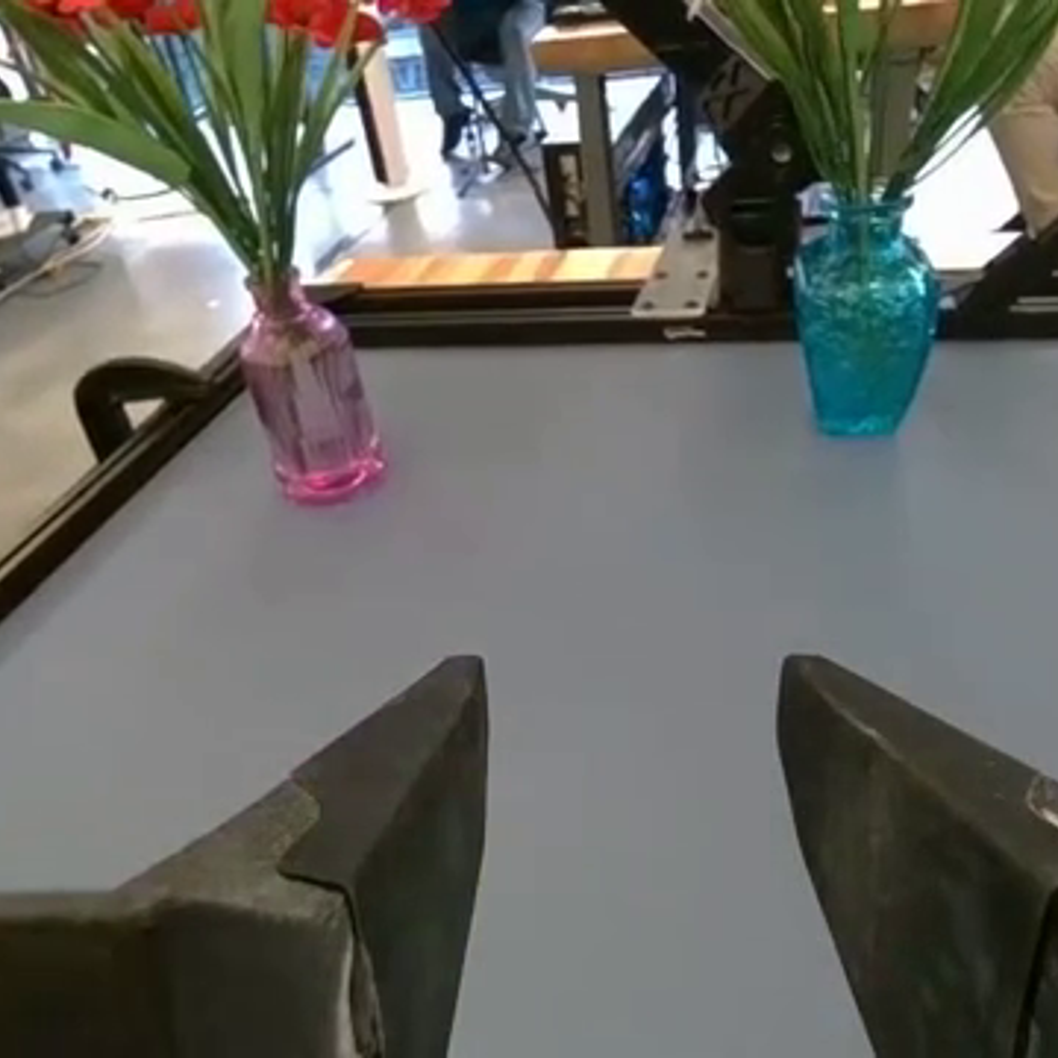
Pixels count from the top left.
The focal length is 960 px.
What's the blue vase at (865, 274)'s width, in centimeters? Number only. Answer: 6.7
